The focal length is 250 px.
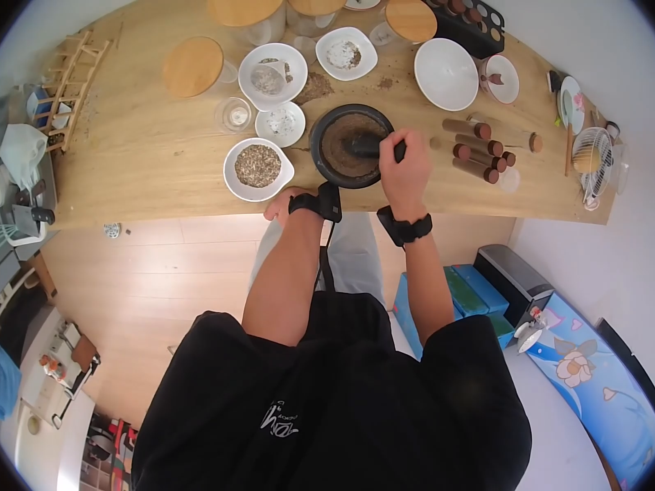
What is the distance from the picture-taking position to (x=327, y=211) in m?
0.396

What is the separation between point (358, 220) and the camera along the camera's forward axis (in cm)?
82.0

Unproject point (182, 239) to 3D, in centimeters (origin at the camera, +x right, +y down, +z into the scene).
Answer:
(-85.4, -3.6, 131.1)

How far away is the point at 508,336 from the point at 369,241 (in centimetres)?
123.1

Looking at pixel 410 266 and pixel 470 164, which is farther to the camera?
pixel 470 164

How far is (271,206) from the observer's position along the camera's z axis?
1.550ft

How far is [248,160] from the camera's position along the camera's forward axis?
1.355ft

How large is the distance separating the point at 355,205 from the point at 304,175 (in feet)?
0.419

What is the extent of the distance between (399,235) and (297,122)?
267 millimetres

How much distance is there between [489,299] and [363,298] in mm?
1291

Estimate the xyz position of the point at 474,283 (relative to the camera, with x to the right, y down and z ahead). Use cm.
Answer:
(104.2, 27.1, 155.4)

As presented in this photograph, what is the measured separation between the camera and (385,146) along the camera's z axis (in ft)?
1.085

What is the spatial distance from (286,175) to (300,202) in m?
0.055

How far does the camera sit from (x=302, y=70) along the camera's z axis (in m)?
0.341

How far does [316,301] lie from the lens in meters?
0.480

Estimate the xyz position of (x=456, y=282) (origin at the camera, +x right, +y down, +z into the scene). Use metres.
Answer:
(0.909, 0.261, 1.601)

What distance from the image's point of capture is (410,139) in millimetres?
303

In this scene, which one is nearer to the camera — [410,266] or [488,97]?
[410,266]

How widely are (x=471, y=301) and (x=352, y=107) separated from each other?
58.13 inches

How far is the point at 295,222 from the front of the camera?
1.237ft
